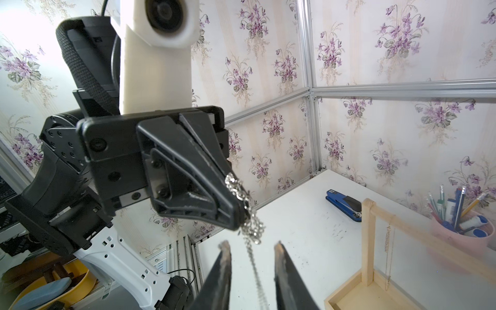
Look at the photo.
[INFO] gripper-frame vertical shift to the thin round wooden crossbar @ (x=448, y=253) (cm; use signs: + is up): -14.3
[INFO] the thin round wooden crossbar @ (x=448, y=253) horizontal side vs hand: right
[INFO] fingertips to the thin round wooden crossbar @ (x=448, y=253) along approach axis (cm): 10.3
